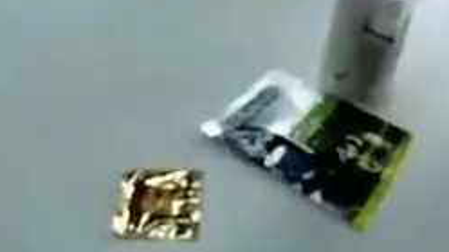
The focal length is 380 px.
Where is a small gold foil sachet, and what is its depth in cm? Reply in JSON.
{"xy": [161, 202], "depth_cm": 27.9}
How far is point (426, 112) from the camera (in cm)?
36.0
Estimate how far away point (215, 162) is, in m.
0.310
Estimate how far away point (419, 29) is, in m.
0.488
